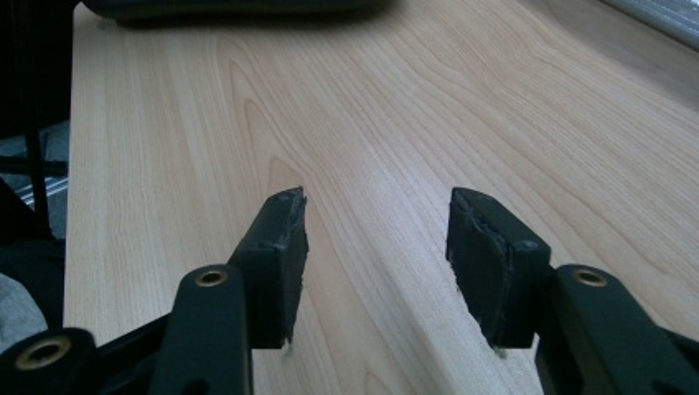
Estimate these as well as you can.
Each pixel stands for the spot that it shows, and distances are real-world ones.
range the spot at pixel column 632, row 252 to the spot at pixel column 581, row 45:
0.145 metres.
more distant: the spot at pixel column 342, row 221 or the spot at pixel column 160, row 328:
The spot at pixel column 342, row 221.
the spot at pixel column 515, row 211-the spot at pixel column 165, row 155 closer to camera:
The spot at pixel column 515, row 211.
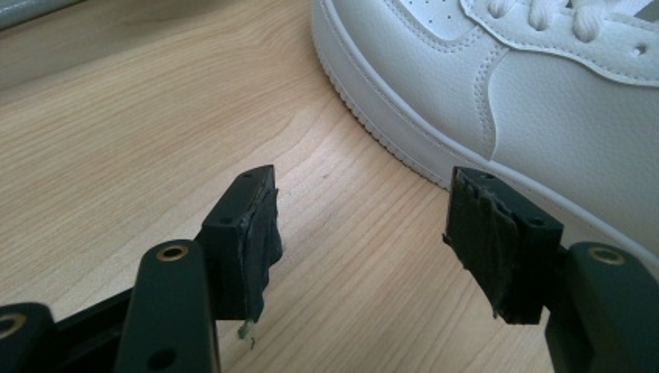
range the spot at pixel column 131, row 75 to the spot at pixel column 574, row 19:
0.191 metres.
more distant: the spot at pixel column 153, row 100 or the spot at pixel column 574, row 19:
The spot at pixel column 153, row 100.
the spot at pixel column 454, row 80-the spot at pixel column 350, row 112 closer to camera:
The spot at pixel column 454, row 80.
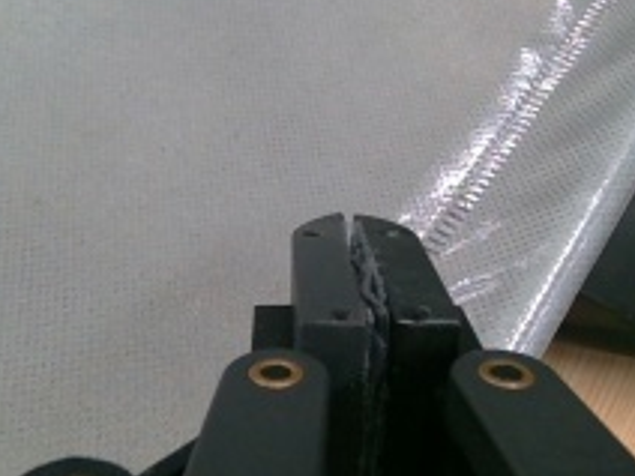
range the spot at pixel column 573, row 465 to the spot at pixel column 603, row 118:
0.093 metres.
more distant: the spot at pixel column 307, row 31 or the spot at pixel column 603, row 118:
The spot at pixel column 307, row 31.
